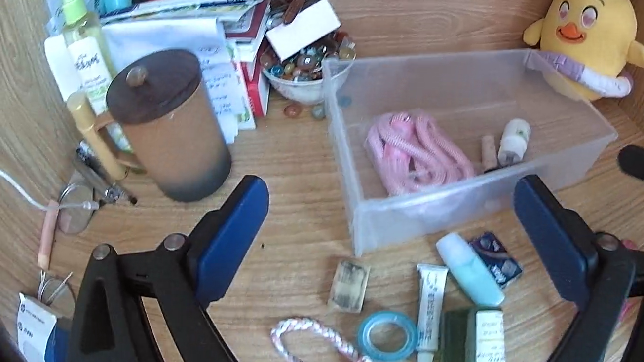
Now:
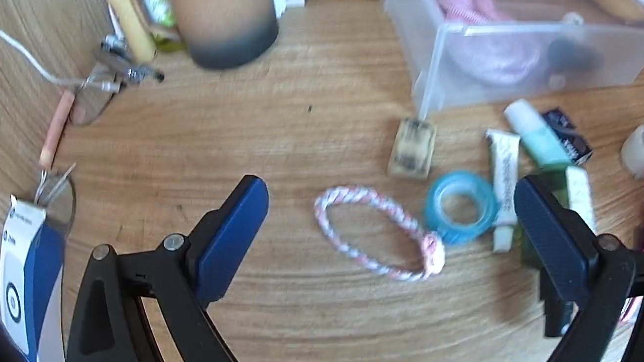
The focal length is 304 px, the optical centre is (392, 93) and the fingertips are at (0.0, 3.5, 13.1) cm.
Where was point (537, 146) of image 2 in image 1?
[465, 276]
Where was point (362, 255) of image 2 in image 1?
out of view
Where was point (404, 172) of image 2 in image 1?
[341, 308]
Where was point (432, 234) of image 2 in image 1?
[364, 357]
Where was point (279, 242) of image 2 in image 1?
[247, 358]
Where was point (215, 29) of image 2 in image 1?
[172, 177]
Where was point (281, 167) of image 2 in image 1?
[242, 298]
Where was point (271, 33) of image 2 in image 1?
[224, 170]
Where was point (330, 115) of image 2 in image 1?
[280, 252]
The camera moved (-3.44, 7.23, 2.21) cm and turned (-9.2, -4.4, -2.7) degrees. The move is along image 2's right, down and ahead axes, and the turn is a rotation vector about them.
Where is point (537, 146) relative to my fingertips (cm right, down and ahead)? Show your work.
Same point in image 1: (465, 276)
Lens distortion: too large to triangulate
Depth ≈ 18.5 cm
Right of the camera ≈ 9.7 cm
Down from the camera ≈ 3.5 cm
Offset = (right, down, depth) - fingertips = (9.7, 3.5, 18.5) - (0.0, 3.5, 13.1) = (9.7, 0.0, 5.4) cm
Would closing now pinch that exact spot? no
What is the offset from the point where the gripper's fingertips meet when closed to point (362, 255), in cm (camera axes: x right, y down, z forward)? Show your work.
Same point in image 1: out of view, so can't triangulate
Depth ≈ 14.2 cm
Right of the camera ≈ -1.6 cm
Down from the camera ≈ 8.4 cm
Offset = (right, down, depth) - fingertips = (-1.6, 8.4, 14.2) - (0.0, 3.5, 13.1) = (-1.6, 4.9, 1.1) cm
Would closing now pinch that exact spot? no
